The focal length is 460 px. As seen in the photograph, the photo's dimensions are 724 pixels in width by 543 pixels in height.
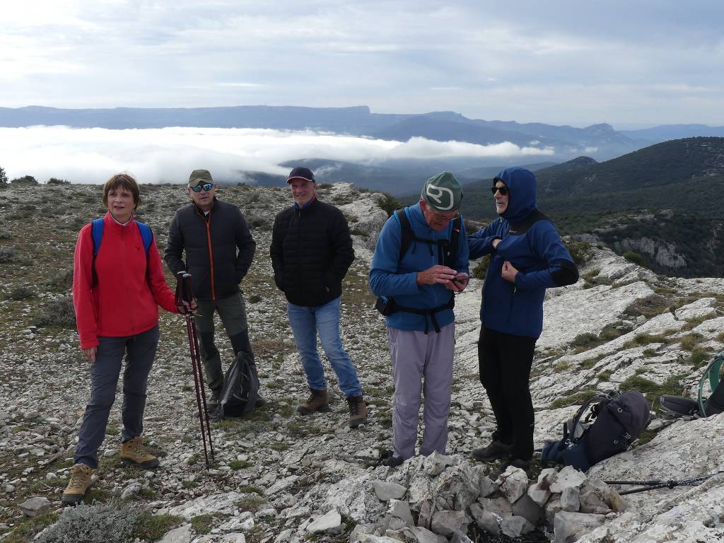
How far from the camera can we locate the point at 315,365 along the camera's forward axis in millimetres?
6668

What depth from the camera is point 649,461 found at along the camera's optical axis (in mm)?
4184

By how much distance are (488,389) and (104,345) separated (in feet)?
13.4

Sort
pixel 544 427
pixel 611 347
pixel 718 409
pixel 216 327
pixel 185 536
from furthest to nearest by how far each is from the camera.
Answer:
1. pixel 216 327
2. pixel 611 347
3. pixel 544 427
4. pixel 718 409
5. pixel 185 536

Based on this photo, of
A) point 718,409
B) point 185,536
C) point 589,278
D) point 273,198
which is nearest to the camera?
point 185,536

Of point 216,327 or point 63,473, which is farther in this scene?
point 216,327

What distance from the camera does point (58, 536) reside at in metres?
3.80

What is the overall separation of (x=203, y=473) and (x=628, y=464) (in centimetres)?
438

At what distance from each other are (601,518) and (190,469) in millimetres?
4217

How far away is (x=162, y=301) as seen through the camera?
532 cm

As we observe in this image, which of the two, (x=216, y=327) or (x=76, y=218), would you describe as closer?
(x=216, y=327)

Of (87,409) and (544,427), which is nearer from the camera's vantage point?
(87,409)

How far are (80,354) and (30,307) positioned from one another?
11.2ft

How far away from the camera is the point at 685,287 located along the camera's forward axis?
12.9m

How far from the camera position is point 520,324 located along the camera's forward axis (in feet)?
14.4

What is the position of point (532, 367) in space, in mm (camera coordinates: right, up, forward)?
(3326, -1866, 8984)

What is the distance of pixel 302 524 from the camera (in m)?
3.89

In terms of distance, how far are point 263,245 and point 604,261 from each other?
564 inches

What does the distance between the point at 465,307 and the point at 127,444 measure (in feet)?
37.3

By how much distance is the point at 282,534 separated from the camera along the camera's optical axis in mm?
3781

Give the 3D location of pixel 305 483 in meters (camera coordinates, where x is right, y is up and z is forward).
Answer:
(-0.59, -2.25, 4.88)

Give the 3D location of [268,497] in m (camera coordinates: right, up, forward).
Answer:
(-0.95, -2.29, 4.67)

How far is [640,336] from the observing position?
816 cm
